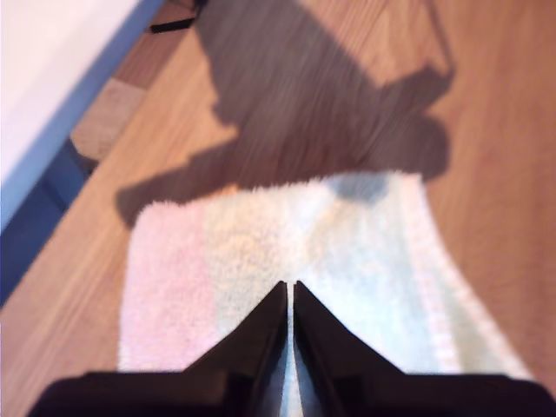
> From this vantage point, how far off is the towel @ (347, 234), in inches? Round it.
7 in
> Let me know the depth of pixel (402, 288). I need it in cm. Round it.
18 cm
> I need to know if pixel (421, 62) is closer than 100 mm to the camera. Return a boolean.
false
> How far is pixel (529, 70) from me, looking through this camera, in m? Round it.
0.24 m
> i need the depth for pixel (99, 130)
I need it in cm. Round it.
21 cm
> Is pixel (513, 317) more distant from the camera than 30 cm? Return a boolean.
false
